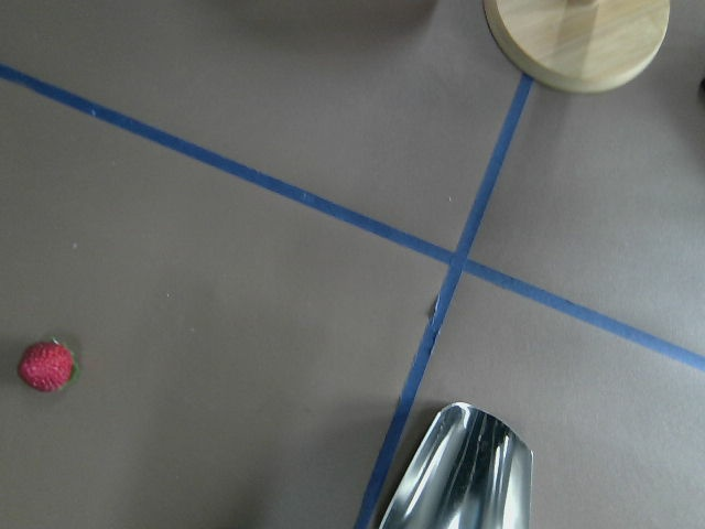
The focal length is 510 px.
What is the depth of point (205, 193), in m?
0.368
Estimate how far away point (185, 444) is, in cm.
34.5
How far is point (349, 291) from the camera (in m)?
0.367
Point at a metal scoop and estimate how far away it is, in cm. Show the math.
Pixel: (466, 479)
Opposite edges: (410, 465), (531, 465)
Span in pixels = 531 - 410 = 121 px
True span ≈ 8.6 cm
Distance from the camera = focal length * true span / span in pixels = 510 * 8.6 / 121 = 36.2 cm
